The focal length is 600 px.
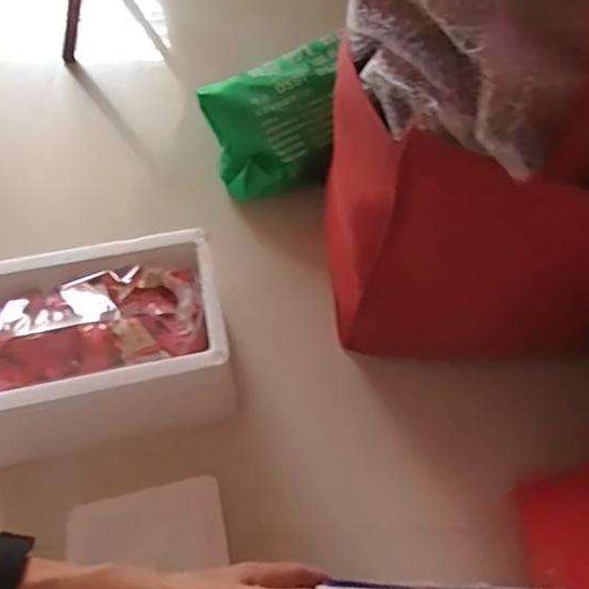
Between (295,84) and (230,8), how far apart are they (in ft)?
3.512

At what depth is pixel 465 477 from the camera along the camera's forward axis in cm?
64.9

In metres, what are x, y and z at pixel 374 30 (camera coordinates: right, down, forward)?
(0.057, -0.187, 0.397)

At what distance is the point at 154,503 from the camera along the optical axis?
617 mm

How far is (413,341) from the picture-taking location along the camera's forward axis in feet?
2.137

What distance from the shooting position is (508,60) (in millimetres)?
342

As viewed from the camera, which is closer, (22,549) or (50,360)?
(22,549)

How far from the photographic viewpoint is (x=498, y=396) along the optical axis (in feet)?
2.200

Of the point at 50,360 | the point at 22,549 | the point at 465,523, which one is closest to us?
the point at 22,549

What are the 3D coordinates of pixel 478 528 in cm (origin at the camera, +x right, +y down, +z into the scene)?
(17.3, 21.1, 62.7)

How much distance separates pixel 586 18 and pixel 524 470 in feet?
1.457

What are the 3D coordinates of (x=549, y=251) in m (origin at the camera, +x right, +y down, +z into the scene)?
(0.228, -0.043, 0.545)

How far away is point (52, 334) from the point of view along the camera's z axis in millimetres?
543

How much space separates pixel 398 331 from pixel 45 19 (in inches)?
48.79

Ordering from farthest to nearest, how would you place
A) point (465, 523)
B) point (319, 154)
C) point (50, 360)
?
point (319, 154) → point (465, 523) → point (50, 360)

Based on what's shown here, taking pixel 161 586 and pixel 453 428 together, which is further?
pixel 453 428

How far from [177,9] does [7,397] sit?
4.801 feet

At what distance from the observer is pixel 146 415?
0.687m

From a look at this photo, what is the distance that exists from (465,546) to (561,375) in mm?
194

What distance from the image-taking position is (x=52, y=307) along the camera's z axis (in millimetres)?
560

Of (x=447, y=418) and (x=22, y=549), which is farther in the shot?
(x=447, y=418)

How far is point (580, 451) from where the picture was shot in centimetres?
63.0

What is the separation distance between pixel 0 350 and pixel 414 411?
0.414 metres
